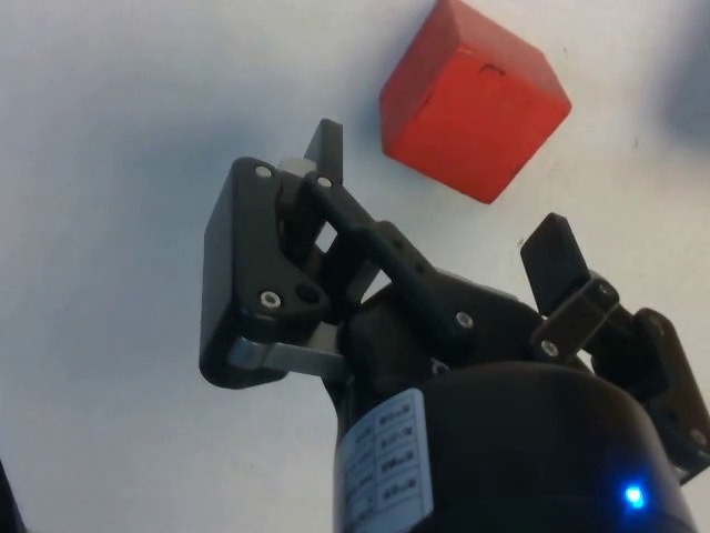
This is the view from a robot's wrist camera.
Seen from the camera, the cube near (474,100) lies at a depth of 23.4cm.
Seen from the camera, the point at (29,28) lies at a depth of 26.9cm.
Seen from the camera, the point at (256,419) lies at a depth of 43.0cm.
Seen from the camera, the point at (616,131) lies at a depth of 30.3cm.
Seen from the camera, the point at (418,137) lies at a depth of 24.3cm.
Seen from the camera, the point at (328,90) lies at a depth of 28.8cm.
